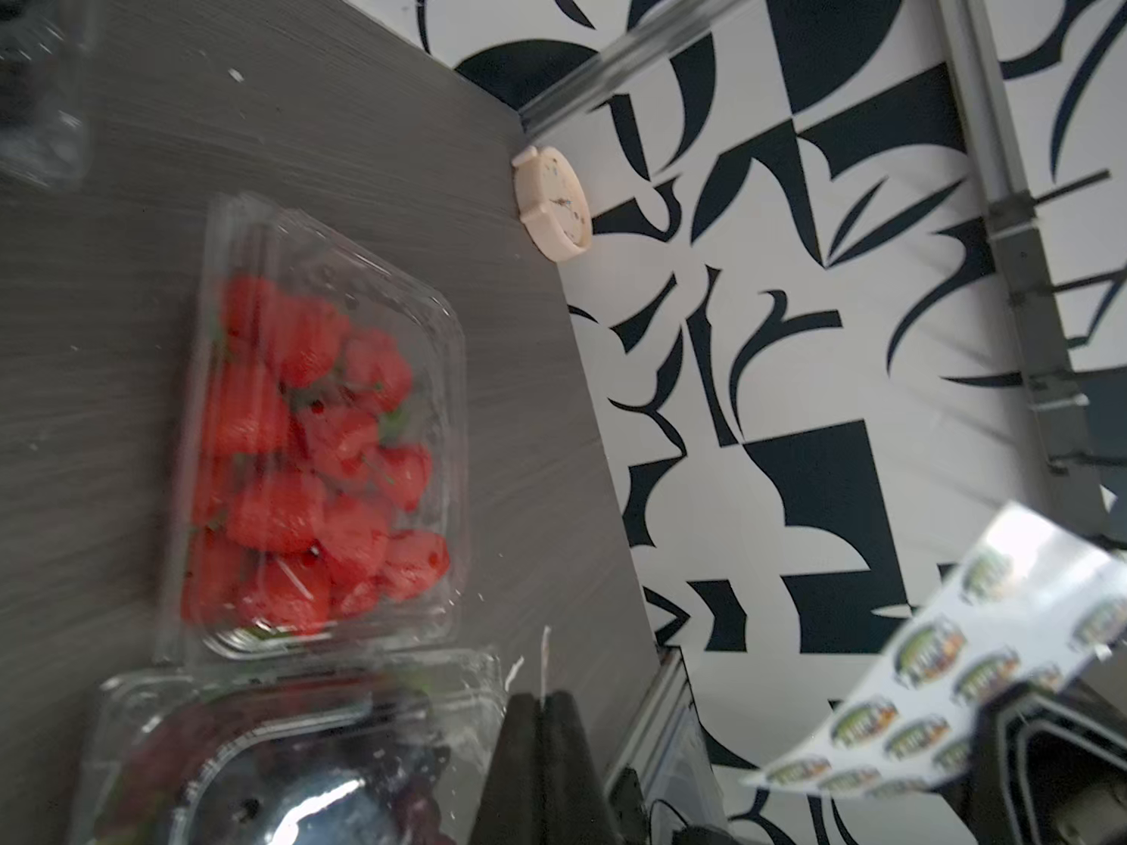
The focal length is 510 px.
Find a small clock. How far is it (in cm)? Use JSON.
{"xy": [546, 181], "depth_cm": 61.3}
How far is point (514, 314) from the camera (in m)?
0.56
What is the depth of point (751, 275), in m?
0.62
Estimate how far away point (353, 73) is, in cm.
42.0
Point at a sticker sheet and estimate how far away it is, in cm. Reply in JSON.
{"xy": [1030, 610], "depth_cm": 14.0}
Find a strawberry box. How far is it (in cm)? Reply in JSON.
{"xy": [319, 508], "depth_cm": 24.9}
